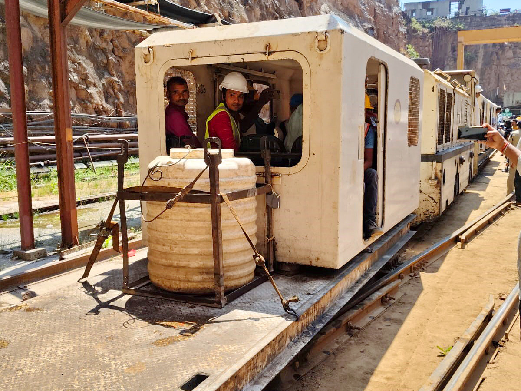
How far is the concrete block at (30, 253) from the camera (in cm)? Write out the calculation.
Opposite edges: (13, 256), (47, 253)
Physical size ≈ 39.6 cm
Apparent size = √((47 - 13)² + (256 - 253)²) = 34 px
Focal length ≈ 480 px
Depth = focal length · physical size / apparent size = 480 · 39.6 / 34 = 559.1 cm
